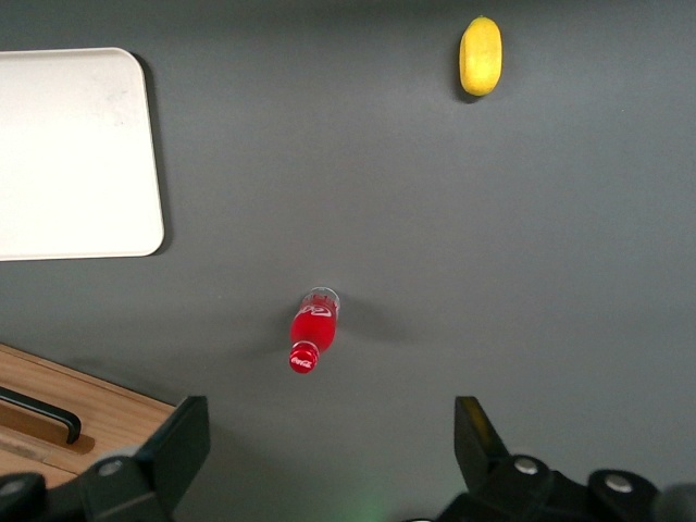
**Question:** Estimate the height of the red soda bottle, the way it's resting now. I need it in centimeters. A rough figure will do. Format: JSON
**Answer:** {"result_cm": 19}

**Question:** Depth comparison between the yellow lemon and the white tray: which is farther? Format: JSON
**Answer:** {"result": "white tray"}

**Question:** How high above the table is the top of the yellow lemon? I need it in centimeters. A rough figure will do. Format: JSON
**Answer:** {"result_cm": 5}

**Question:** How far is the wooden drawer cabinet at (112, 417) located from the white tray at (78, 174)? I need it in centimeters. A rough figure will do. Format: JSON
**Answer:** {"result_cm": 34}

